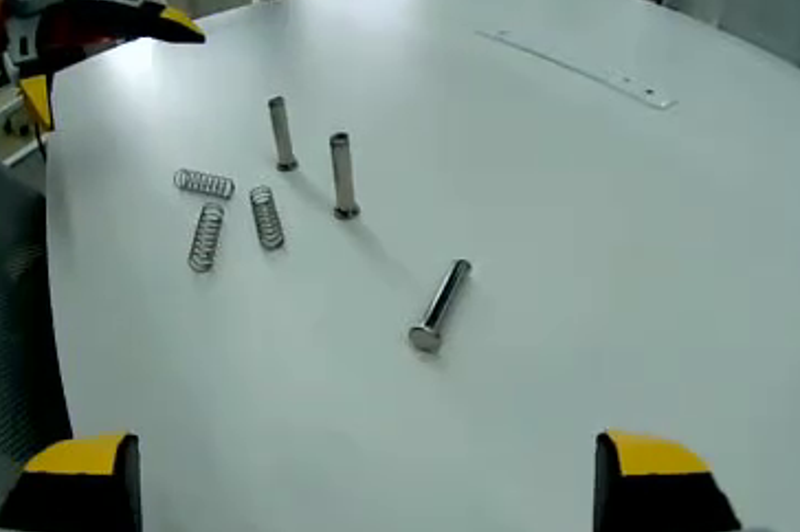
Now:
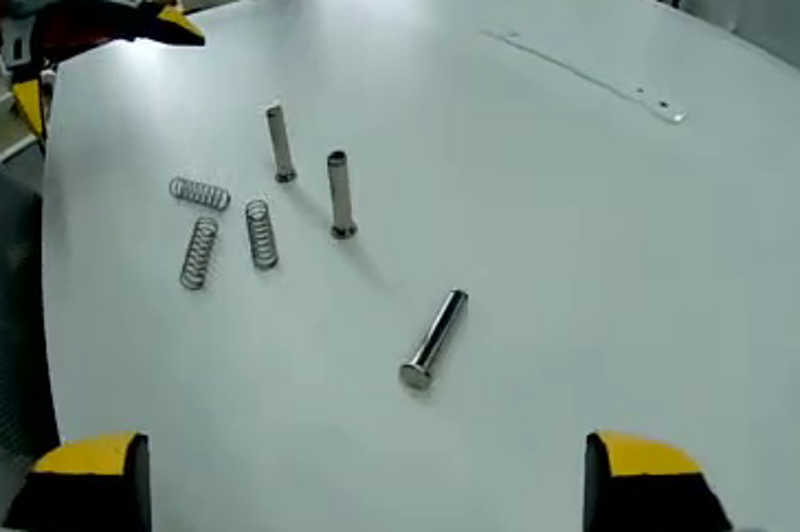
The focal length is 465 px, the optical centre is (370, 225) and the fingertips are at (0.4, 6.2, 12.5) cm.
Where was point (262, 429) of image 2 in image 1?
[262, 423]
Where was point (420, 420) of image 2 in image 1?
[426, 392]
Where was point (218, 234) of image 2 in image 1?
[224, 219]
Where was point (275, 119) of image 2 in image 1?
[277, 109]
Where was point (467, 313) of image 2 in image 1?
[471, 282]
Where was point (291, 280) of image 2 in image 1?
[295, 259]
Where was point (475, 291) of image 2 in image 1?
[476, 264]
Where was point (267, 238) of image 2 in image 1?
[272, 221]
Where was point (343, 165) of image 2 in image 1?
[346, 147]
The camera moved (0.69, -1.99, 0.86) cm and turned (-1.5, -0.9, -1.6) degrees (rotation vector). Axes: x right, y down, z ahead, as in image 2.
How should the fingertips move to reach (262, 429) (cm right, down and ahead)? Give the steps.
Same point in image 1: (262, 423)
Lens distortion: too large to triangulate
Depth ≈ 20.0 cm
Right of the camera ≈ -5.1 cm
Down from the camera ≈ 9.6 cm
From the fingertips = (right, down, depth) − fingertips = (-5.1, 9.6, 20.0) − (0.4, 6.2, 12.5) = (-5.5, 3.4, 7.5) cm
Would closing now pinch that exact spot? no
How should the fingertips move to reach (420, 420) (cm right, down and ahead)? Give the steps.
Same point in image 1: (426, 392)
Lens distortion: too large to triangulate
Depth ≈ 20.1 cm
Right of the camera ≈ 2.3 cm
Down from the camera ≈ 9.1 cm
From the fingertips = (right, down, depth) − fingertips = (2.3, 9.1, 20.1) − (0.4, 6.2, 12.5) = (1.9, 2.9, 7.6) cm
Would closing now pinch that exact spot? no
